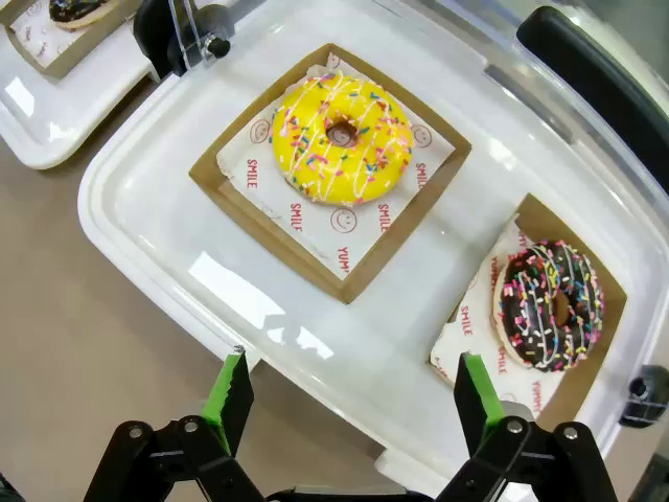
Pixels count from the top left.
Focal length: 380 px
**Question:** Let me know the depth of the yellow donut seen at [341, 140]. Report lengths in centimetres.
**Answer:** Roughly 25 centimetres.

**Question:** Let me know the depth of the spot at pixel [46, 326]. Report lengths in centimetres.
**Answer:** Roughly 23 centimetres.

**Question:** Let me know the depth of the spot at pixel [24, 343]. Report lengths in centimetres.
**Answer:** Roughly 22 centimetres.

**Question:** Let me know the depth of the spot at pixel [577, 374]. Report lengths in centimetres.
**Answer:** Roughly 24 centimetres.

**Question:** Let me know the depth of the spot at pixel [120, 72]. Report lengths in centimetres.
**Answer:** Roughly 24 centimetres.

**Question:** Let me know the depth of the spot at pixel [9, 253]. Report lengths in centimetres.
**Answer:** Roughly 23 centimetres.

